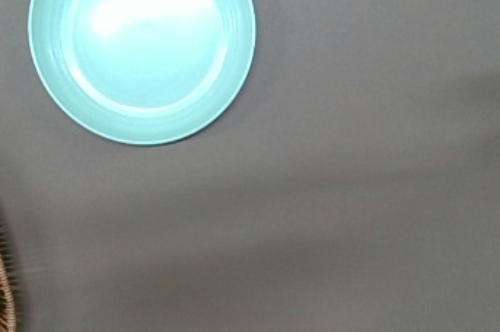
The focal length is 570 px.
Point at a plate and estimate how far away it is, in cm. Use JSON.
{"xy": [140, 9], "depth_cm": 50.4}
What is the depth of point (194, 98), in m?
0.515
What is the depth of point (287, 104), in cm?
52.8
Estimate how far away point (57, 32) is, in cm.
49.9
